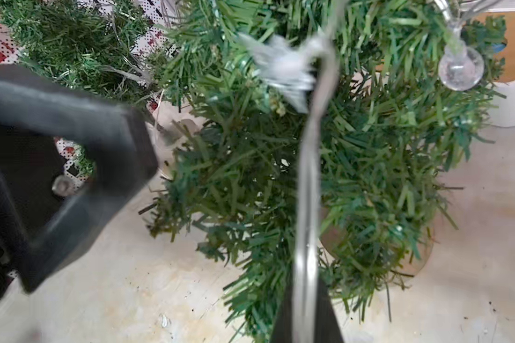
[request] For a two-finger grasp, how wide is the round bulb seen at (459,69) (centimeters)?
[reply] 1.9 centimeters
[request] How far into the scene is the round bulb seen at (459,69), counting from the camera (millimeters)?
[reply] 127 millimeters
